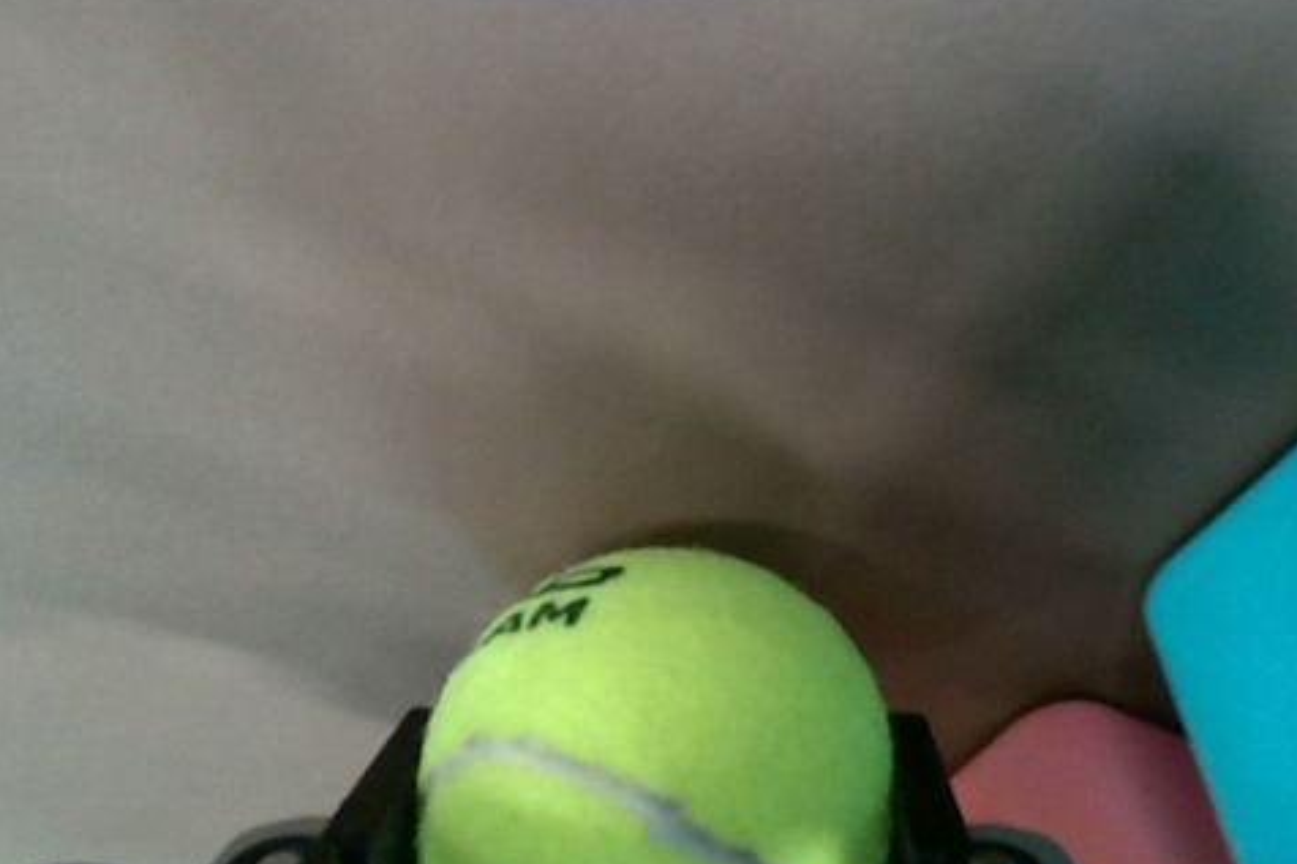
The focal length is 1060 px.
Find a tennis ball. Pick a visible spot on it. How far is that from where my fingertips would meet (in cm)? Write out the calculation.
Where the fingertips would meet: at (673, 761), depth ≈ 16.4 cm
Tennis ball: at (660, 748), depth ≈ 11.9 cm
Forward = object depth − fingertip depth = 11.9 − 16.4 = -4.5 cm
Right of the fingertips ≈ 0.2 cm
Down from the fingertips ≈ -1.8 cm
Total distance = √(forward² + right² + down²) = √((-4.5)² + 0.2² + (-1.8)²) = 4.9 cm
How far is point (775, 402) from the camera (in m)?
0.146
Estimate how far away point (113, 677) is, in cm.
16.7
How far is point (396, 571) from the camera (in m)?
0.158
